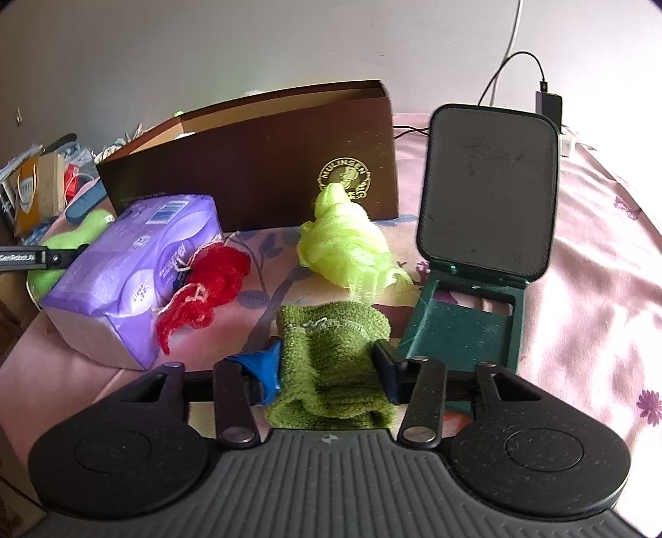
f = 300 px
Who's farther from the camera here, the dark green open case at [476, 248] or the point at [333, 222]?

point at [333, 222]

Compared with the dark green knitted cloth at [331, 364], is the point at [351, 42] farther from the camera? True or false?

True

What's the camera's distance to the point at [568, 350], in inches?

6

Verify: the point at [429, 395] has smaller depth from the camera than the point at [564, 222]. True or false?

True

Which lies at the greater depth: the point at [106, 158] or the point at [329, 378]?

point at [106, 158]

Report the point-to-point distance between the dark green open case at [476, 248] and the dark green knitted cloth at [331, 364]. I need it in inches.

3

